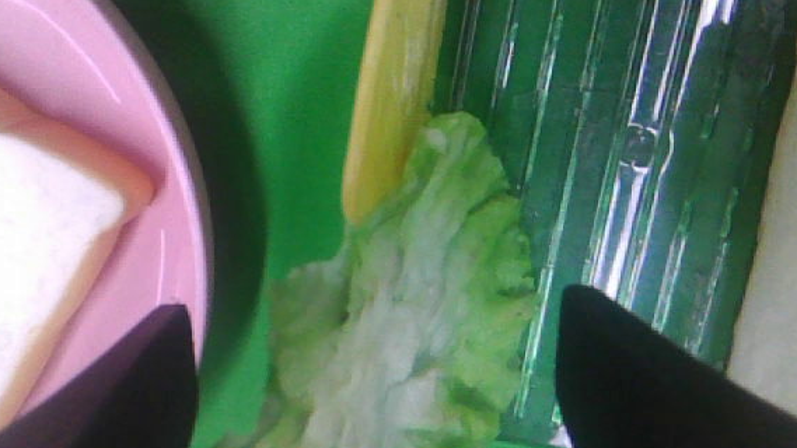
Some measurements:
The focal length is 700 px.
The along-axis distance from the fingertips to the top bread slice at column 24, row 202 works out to 7.2 centimeters.
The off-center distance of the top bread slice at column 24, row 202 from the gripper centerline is 8.9 centimeters left.
